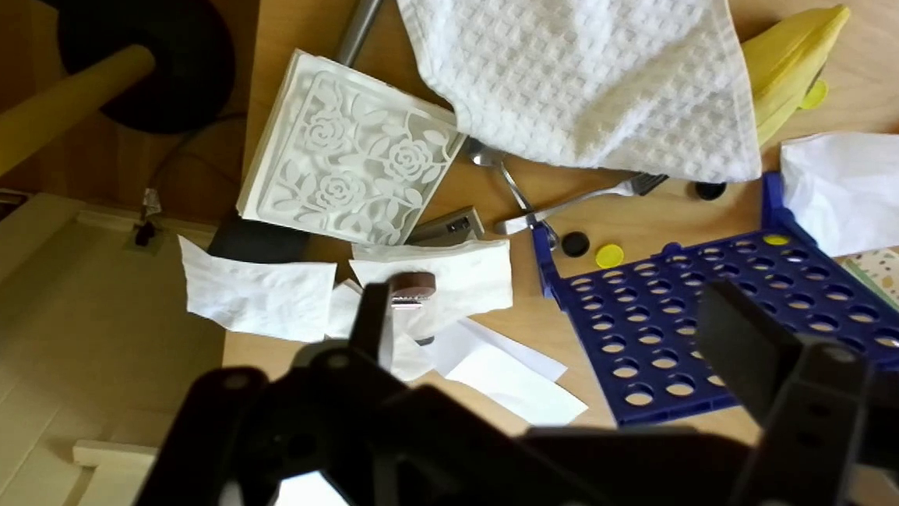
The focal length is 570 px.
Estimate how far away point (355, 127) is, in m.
0.521
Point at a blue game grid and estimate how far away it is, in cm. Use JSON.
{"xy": [678, 322], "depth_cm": 52.0}
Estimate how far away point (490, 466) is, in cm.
8.0
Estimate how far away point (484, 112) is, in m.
0.525
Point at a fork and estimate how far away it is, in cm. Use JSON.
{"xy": [578, 200], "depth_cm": 64.1}
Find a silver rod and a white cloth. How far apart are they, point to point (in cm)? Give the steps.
Silver rod: pixel (364, 13), depth ≈ 50.6 cm
White cloth: pixel (586, 55), depth ≈ 54.6 cm
Gap in the image plane ≈ 20.8 cm
Depth gap = 54.6 − 50.6 = 4.0 cm
Straight-line distance = √(gap in the image plane² + depth gap²) = √(20.8² + 4.0²) = 21.2 cm
